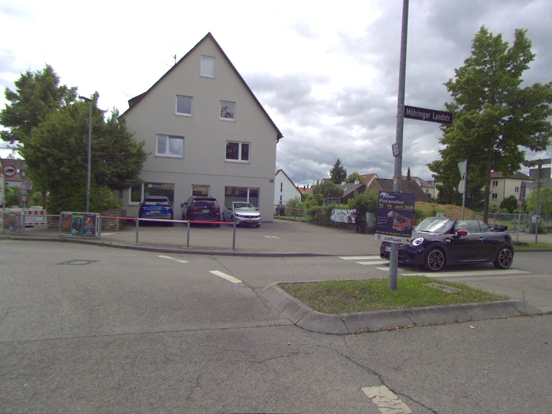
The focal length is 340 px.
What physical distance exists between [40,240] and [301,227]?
41.3ft

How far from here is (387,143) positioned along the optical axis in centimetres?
593

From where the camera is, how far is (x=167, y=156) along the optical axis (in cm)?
2254

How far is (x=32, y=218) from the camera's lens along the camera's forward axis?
65.5 feet

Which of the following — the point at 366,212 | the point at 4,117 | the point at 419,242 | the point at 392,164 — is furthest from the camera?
the point at 4,117

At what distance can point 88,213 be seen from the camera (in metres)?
12.9

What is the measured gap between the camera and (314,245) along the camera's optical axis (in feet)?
42.5

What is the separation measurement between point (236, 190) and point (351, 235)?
574 inches

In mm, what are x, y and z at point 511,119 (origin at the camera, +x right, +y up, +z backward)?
(9915, 3531, -14849)

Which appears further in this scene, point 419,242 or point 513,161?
point 513,161

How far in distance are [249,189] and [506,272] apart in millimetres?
22759

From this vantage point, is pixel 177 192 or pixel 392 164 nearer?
pixel 392 164

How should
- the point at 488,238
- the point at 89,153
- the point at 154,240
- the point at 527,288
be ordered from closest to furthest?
the point at 527,288, the point at 488,238, the point at 154,240, the point at 89,153

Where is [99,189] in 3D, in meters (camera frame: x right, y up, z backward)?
(-8.50, 0.83, -15.96)

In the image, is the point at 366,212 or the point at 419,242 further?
the point at 366,212

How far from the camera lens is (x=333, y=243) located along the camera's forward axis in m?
13.8

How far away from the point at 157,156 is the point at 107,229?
27.1ft

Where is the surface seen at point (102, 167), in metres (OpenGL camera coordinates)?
(-8.80, 1.90, -16.82)

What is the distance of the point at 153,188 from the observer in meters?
27.0

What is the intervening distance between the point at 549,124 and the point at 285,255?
12725 mm

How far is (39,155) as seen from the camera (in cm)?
1583

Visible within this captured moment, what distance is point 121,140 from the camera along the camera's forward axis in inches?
724

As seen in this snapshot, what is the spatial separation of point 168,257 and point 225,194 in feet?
48.4
